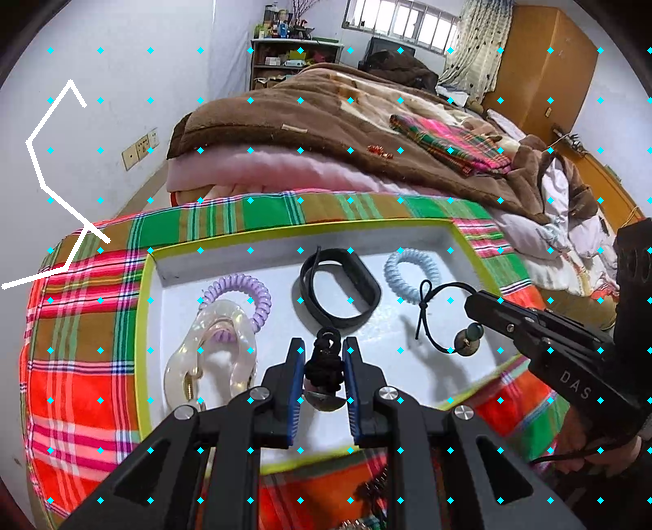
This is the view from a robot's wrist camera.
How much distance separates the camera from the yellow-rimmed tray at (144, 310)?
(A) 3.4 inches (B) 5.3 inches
B
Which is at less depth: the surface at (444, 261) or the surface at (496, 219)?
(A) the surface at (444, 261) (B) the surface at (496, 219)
A
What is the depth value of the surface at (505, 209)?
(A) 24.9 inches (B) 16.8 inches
B
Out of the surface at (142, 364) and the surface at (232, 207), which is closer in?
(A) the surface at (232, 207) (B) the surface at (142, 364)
B
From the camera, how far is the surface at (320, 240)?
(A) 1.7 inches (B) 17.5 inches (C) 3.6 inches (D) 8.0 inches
D
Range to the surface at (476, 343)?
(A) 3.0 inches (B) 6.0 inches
B
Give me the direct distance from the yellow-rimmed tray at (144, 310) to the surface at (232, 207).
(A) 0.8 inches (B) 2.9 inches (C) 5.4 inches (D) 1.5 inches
C
